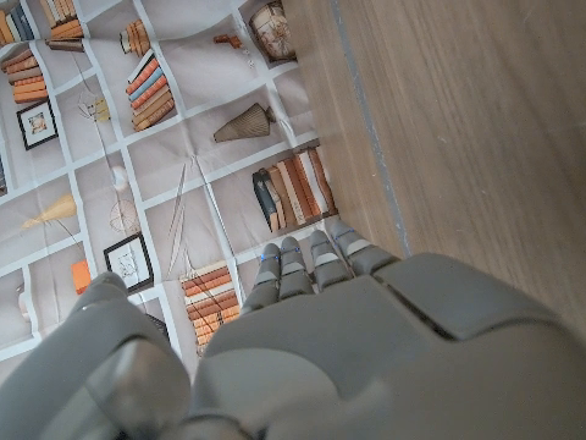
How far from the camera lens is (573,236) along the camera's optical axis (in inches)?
5.20

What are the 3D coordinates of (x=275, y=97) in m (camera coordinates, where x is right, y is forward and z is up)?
(-0.043, 0.597, 0.245)

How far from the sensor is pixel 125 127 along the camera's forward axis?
0.592m

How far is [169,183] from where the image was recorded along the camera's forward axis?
22.30 inches

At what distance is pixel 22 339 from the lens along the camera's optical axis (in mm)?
512

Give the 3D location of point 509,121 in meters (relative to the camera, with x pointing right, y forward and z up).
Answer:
(0.100, 0.147, 0.042)

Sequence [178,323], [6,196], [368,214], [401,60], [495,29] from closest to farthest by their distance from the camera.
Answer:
[495,29], [401,60], [368,214], [178,323], [6,196]

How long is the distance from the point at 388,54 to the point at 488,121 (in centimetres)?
11.3

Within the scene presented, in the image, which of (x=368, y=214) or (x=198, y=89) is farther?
(x=198, y=89)

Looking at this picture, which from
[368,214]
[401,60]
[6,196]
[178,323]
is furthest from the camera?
[6,196]

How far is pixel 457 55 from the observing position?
16.9cm

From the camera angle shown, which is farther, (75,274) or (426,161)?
(75,274)

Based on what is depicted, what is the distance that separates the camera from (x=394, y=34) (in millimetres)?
223

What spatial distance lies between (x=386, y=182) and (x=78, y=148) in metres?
0.683

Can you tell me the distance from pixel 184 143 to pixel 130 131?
14.3 centimetres

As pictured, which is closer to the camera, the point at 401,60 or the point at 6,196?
the point at 401,60

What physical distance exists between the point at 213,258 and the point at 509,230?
0.471m

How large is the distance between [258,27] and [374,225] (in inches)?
20.08

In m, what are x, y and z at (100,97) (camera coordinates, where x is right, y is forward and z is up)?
(-0.471, 0.608, 0.276)

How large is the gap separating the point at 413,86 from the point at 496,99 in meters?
0.075

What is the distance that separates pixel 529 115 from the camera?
5.40 inches

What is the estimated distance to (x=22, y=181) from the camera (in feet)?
1.890

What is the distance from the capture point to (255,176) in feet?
1.854
